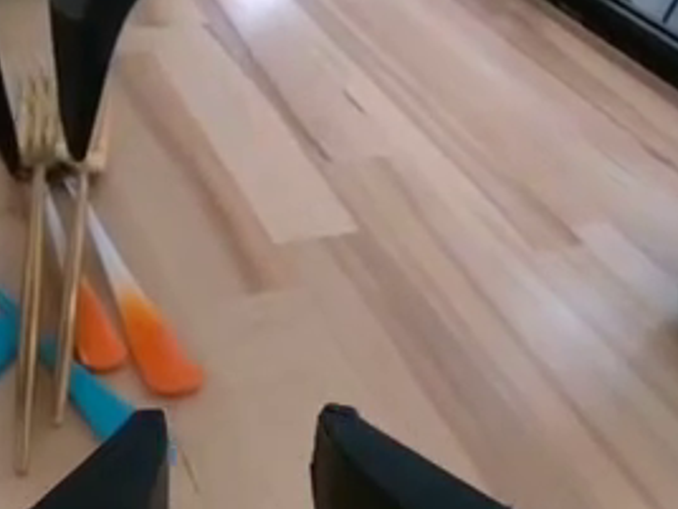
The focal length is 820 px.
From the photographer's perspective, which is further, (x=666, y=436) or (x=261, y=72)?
(x=261, y=72)

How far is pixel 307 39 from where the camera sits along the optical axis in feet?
1.668

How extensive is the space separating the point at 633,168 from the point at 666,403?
6.50 inches

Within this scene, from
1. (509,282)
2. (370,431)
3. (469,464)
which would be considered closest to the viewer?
(370,431)

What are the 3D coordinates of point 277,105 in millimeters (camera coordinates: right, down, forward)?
(-34, -78, 440)

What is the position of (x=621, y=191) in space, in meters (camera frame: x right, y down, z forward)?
(0.133, -0.030, 0.436)

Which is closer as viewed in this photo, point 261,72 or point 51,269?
point 51,269

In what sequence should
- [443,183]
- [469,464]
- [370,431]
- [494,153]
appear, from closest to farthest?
1. [370,431]
2. [469,464]
3. [443,183]
4. [494,153]

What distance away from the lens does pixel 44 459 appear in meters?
0.244

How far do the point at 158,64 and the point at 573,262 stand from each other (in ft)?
0.780

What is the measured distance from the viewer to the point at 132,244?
331 millimetres

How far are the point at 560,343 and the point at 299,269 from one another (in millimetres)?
104

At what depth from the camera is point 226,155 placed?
39.6 centimetres

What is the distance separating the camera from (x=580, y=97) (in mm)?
508

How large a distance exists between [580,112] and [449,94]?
0.239 feet

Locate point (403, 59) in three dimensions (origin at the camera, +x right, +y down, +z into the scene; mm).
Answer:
(35, -114, 508)

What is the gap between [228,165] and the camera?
15.29 inches

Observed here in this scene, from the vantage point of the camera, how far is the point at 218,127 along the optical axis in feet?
1.353

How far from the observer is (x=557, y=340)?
13.36 inches

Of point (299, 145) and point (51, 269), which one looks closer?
point (51, 269)

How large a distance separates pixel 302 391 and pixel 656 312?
16.1 centimetres

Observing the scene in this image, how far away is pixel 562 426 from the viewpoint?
305 mm

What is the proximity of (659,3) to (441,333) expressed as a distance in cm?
216.8
